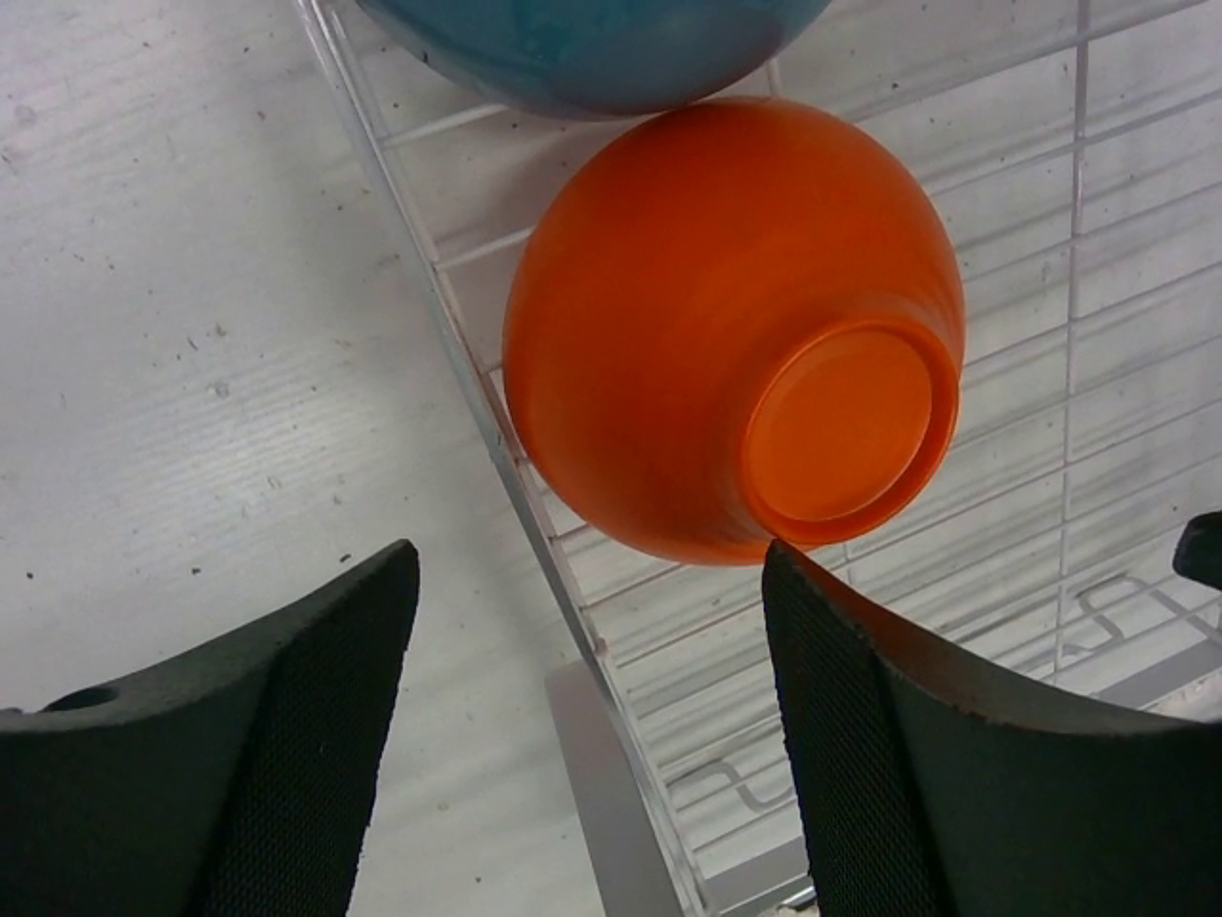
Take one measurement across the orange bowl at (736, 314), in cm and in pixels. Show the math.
Physical span: about 9.4 cm
Edge pixels: (734, 100), (734, 560)
Span in the image = 560 - 100 = 460 px
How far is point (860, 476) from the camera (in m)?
0.14
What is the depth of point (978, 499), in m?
0.31
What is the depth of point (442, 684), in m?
0.27
